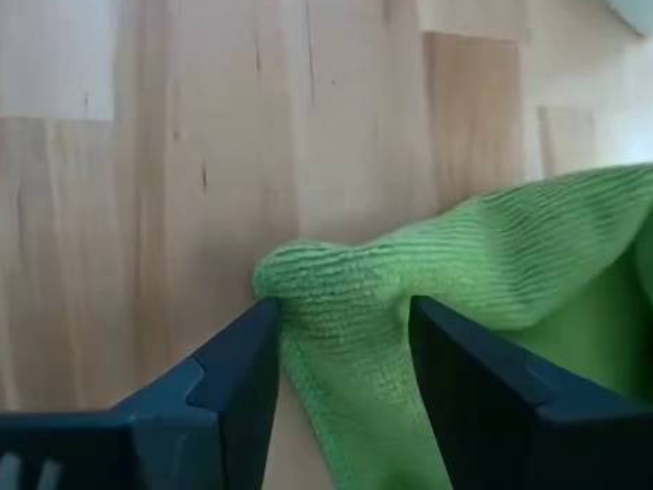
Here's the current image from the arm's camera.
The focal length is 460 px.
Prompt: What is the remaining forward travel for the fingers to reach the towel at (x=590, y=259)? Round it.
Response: 0.02 m in the pointing direction.

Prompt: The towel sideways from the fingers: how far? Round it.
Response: Just about 0.07 m right.

